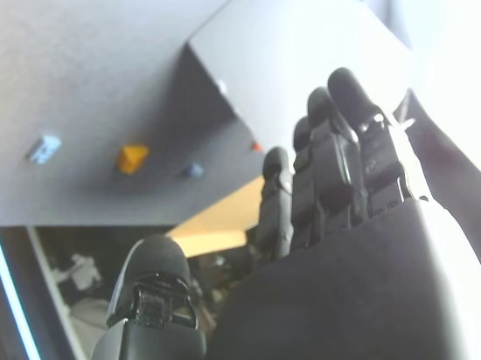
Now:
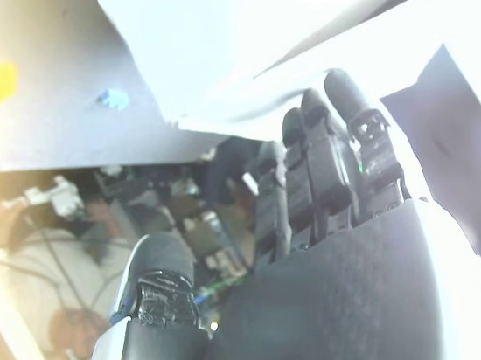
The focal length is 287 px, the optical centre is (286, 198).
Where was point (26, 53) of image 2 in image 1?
[156, 139]
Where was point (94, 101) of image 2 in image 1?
[181, 172]
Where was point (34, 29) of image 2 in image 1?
[166, 125]
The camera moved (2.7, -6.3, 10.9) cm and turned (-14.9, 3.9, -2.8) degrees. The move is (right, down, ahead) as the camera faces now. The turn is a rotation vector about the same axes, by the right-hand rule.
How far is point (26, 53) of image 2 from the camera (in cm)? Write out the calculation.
Match in image 1: (156, 139)
Lens distortion: too large to triangulate
Estimated depth: about 24.6 cm
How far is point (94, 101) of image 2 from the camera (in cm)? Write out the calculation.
Match in image 1: (181, 172)
Lens distortion: small
Without the rotation = (181, 172) rotated by (14.9, -3.9, 2.8) degrees = (154, 85)
Disparity in x = 154 - 94 = 60 px
Pixels from centre = 154 - 286 = -132 px
Depth = (focal length * move right - pixels from centre * move ahead) / disparity = (287 * 2.7 - (-132) * 10.9) / 60 = (774.9 - (-1438.8)) / 60 = 2213.7 / 60 = 36.9 cm
